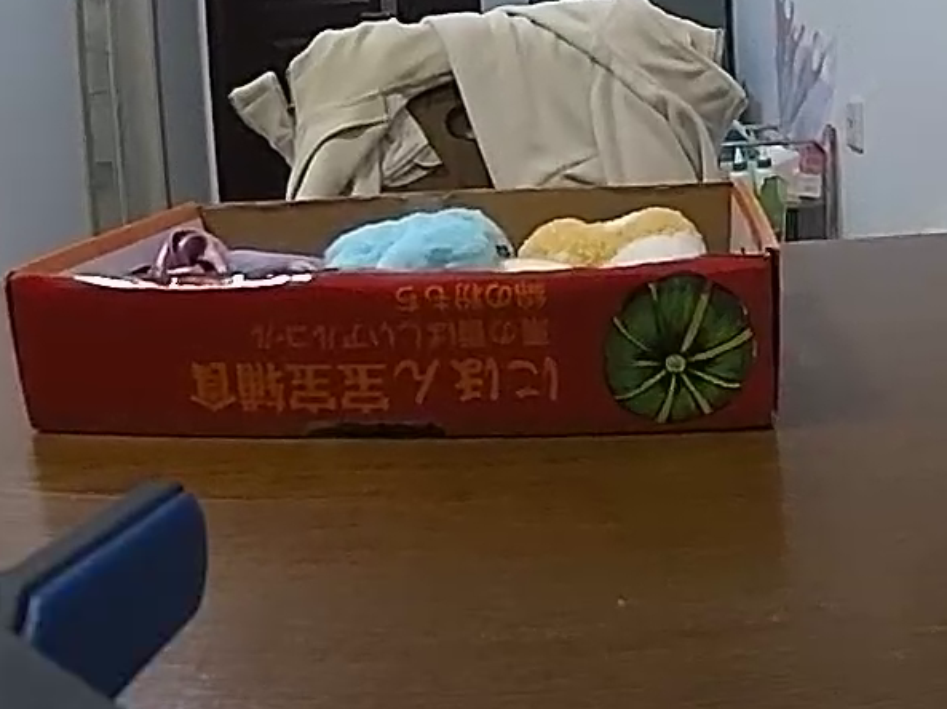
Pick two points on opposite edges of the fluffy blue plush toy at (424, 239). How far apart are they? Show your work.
Actual size ≈ 8.6 cm
Edge pixels: (334, 242), (503, 237)
Size in pixels = √((503 − 334)² + (242 − 237)²) = 169 px
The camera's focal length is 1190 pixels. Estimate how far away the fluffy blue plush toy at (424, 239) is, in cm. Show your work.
Depth = focal length × actual size ÷ size in pixels = 1190 × 8.6 ÷ 169 = 60.6 cm
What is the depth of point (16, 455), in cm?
45.1
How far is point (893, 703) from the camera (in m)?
0.26
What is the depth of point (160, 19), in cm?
431.9
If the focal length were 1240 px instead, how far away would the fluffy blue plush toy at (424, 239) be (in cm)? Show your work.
Depth = focal length × actual size ÷ size in pixels = 1240 × 8.6 ÷ 169 = 63.1 cm
